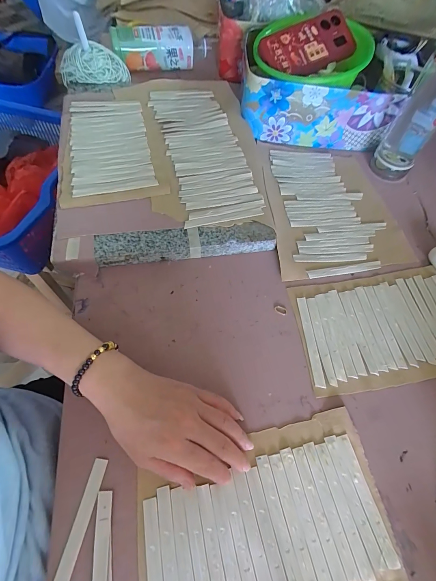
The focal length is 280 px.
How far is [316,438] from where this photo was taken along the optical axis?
293 millimetres

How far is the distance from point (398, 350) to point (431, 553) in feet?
0.667

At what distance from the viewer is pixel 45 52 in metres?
1.710

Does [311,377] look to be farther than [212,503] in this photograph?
Yes

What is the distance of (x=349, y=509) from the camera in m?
0.262

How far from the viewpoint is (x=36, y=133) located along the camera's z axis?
2.432 ft

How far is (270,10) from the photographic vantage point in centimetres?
54.4

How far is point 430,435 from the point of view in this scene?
0.987ft

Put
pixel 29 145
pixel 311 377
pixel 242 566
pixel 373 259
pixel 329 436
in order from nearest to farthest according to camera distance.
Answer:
pixel 242 566
pixel 329 436
pixel 311 377
pixel 373 259
pixel 29 145

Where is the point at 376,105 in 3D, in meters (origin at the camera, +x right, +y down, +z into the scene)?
(0.262, -0.303, 0.468)

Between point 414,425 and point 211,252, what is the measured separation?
0.327m

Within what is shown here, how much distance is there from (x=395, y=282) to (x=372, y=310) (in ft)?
0.204

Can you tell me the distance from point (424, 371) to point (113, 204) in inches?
18.45

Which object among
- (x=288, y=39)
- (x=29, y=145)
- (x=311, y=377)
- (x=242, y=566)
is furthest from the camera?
(x=29, y=145)

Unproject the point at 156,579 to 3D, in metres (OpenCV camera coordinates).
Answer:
(-0.054, 0.253, 0.230)

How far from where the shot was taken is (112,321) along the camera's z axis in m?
0.352

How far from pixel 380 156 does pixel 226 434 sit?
0.538m

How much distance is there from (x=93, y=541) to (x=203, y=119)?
0.590 metres

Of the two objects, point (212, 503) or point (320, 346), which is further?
point (320, 346)

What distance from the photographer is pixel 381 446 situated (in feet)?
0.965

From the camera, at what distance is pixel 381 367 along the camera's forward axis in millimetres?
335

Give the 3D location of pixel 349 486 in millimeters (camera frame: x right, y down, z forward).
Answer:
(135, 201, 271)

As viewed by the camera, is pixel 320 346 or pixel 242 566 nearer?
pixel 242 566
